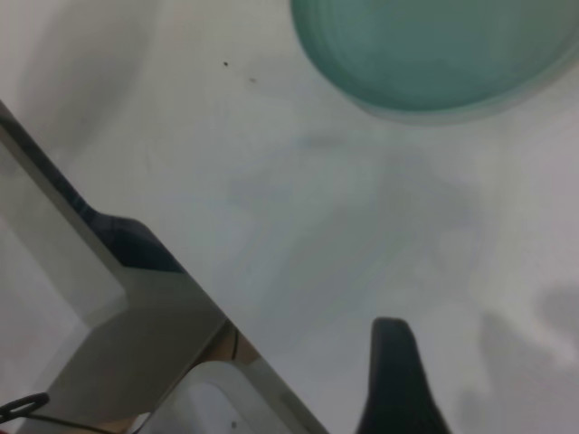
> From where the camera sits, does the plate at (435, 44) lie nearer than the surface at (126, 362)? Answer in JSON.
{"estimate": true}
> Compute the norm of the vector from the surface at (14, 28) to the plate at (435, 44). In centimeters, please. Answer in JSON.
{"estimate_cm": 40.8}
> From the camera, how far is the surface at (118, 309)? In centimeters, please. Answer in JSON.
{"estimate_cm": 88.9}
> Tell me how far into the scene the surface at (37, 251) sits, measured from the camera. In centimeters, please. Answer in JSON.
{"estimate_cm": 98.7}
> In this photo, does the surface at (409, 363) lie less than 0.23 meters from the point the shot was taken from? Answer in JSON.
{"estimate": true}
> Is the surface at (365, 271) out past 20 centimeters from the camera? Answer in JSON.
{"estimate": true}
